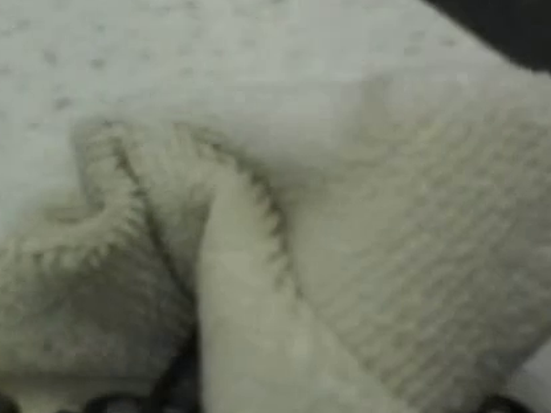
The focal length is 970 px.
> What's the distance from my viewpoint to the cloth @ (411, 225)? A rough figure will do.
approx. 14 cm
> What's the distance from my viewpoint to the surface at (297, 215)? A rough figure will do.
approx. 14 cm
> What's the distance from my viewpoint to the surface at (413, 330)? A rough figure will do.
approx. 13 cm
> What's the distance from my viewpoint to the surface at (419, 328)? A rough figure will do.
approx. 13 cm
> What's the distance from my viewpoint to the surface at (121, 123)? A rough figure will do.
approx. 15 cm
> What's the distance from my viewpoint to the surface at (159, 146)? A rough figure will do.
approx. 15 cm
